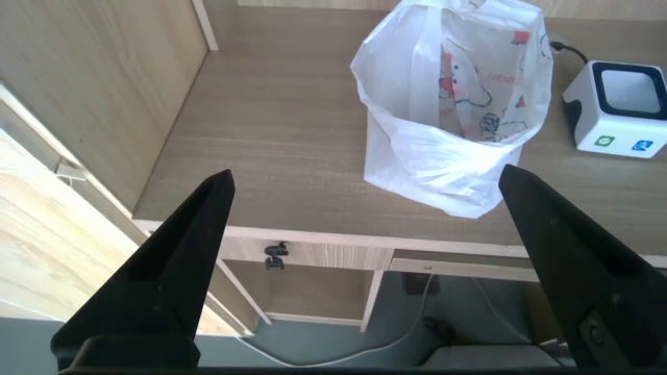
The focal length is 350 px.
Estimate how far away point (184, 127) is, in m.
0.474
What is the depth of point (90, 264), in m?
0.502
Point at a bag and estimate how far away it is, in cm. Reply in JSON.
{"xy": [452, 66], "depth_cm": 50.5}
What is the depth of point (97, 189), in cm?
35.1
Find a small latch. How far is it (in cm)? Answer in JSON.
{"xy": [276, 250], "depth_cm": 42.5}
